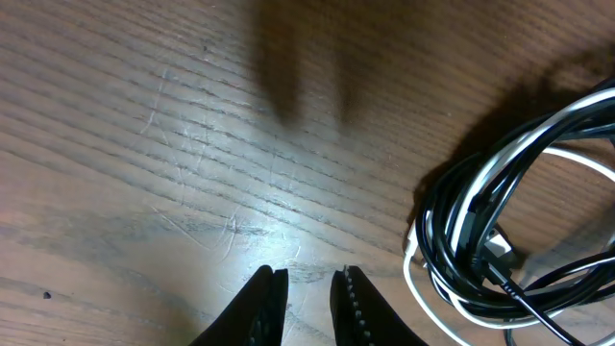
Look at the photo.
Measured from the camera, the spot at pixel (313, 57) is 0.12 m away.
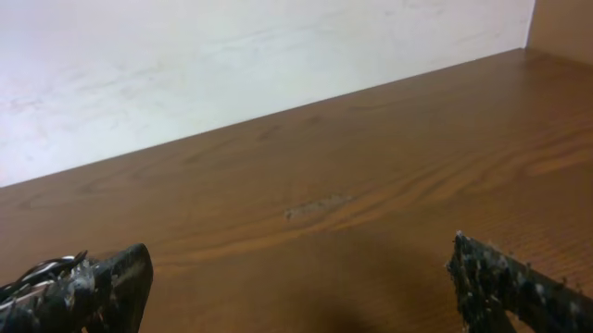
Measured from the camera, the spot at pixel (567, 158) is 0.33 m away.
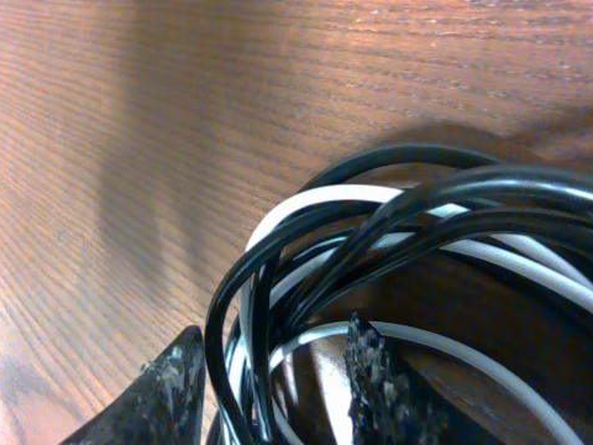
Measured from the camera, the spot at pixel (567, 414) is 0.08 m away.
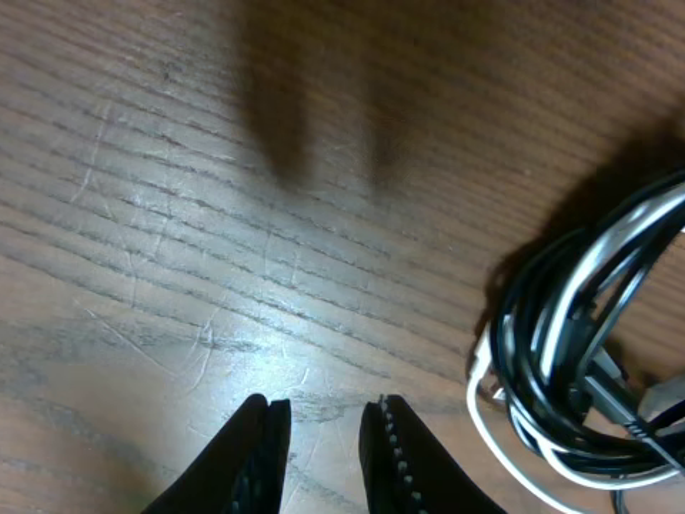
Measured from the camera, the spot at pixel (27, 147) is 0.12 m away.
